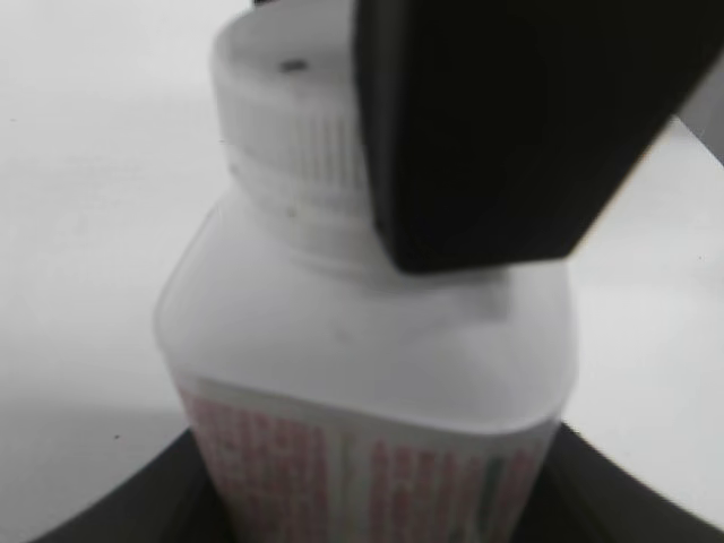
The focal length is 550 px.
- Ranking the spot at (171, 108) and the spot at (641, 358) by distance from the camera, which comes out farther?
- The spot at (171, 108)
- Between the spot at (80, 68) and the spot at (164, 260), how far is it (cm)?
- About 22.0 centimeters
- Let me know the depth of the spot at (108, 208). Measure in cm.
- About 22.1 centimeters
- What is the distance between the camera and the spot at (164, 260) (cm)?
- About 19.8 centimeters
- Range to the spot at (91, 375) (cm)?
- About 15.8 centimeters
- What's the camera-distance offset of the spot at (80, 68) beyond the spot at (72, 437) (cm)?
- About 20.8 centimeters
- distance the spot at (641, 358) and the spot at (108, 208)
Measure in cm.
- About 19.7 centimeters
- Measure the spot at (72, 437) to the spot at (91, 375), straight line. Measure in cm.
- About 2.0 centimeters
